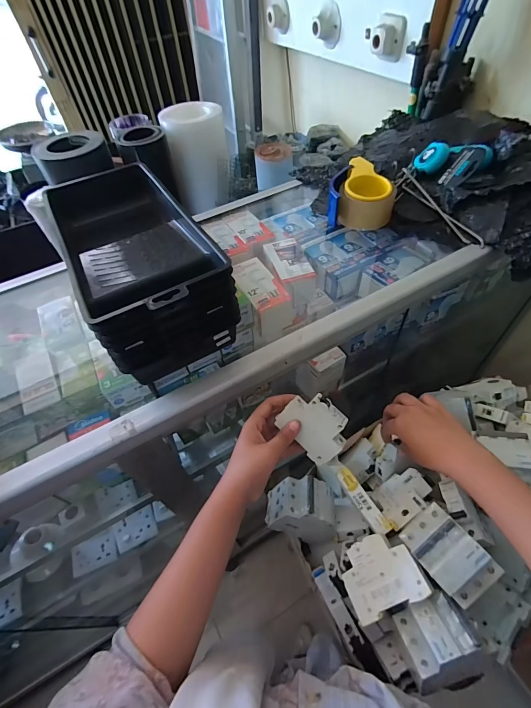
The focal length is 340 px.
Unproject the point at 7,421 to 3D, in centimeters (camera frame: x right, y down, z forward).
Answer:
(-38.9, 10.2, 51.0)

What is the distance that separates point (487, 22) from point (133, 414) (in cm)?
110.2

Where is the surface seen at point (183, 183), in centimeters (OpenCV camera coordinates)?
(-32.4, -67.1, 133.4)

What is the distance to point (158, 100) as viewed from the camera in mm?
2039

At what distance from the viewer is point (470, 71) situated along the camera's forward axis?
2.712 feet

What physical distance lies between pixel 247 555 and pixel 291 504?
993 millimetres

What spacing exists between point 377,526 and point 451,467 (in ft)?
0.362

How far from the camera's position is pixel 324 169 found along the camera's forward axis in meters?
0.754

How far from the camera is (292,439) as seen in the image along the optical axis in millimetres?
388

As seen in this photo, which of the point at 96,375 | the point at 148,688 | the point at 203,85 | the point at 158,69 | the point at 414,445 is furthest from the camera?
the point at 158,69

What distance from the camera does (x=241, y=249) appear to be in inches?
24.17

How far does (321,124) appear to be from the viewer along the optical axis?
1334 millimetres

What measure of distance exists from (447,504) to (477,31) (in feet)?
3.408

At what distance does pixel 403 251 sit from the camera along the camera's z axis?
66.4 centimetres

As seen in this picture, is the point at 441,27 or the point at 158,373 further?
the point at 441,27

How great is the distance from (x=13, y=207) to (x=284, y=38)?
1.331 m

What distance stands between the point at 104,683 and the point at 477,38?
128.9 centimetres

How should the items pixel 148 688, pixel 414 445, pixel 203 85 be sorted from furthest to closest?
pixel 203 85, pixel 414 445, pixel 148 688

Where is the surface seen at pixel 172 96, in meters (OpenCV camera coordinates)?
(-0.564, -1.568, 2.059)

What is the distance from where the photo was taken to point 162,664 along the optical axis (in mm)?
293

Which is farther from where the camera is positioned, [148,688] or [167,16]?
[167,16]

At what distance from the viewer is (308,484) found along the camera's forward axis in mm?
447

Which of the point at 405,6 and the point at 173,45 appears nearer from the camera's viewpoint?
the point at 405,6
